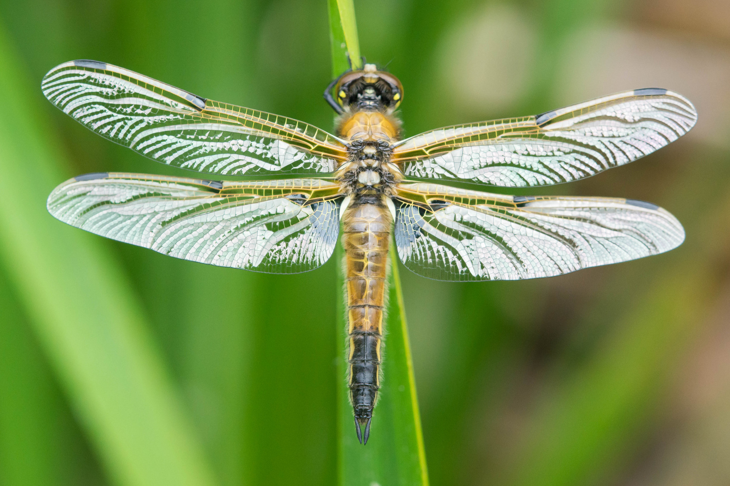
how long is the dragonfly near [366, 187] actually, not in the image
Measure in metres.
0.07 metres

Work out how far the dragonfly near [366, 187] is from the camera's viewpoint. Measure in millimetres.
76 millimetres

